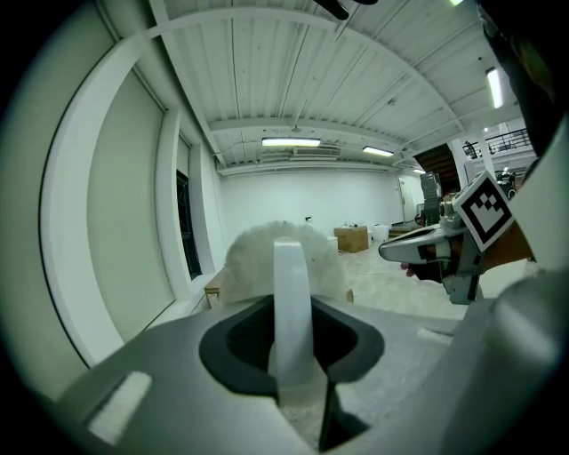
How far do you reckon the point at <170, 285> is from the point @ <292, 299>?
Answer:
1.5 metres
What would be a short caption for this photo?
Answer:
Gripper view of a large white room
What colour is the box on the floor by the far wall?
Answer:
Brown
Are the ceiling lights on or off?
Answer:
The ceiling lights are on.
